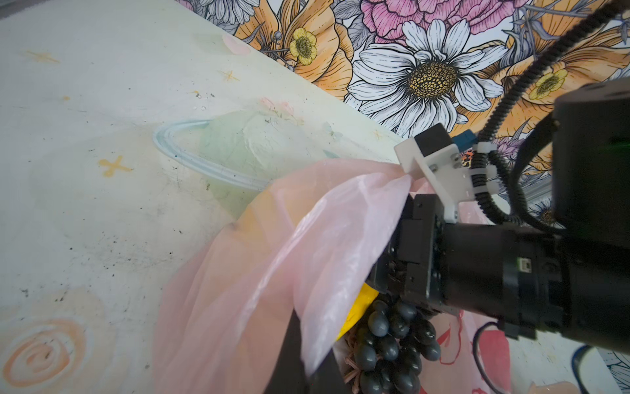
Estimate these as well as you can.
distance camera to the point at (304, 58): 47.5 cm.
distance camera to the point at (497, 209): 16.1 cm.
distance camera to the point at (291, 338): 7.5 cm.
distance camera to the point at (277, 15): 42.2 cm.
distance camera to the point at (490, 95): 51.2 cm.
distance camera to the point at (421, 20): 41.5 cm.
